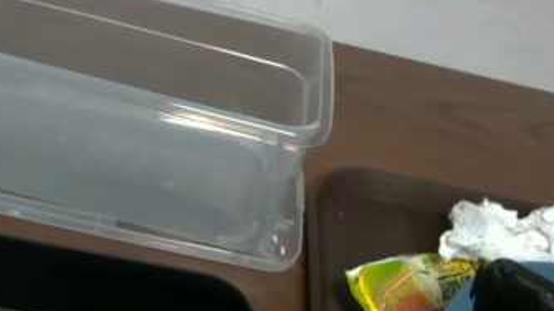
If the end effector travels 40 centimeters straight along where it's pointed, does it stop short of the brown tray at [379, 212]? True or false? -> false
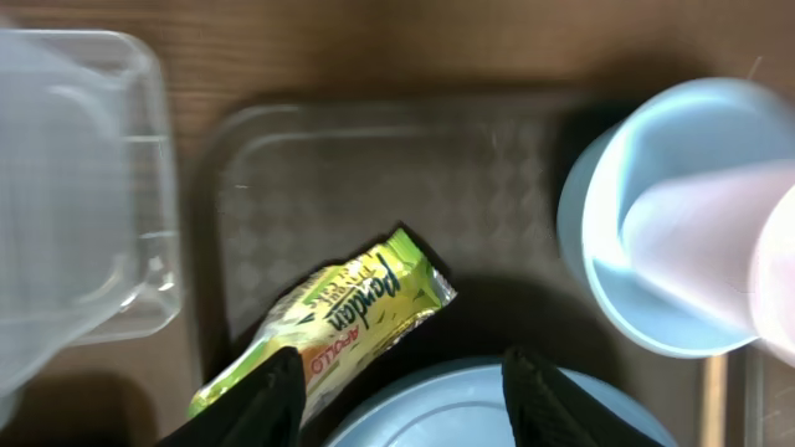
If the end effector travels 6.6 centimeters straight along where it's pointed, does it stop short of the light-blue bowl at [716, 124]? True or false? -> true
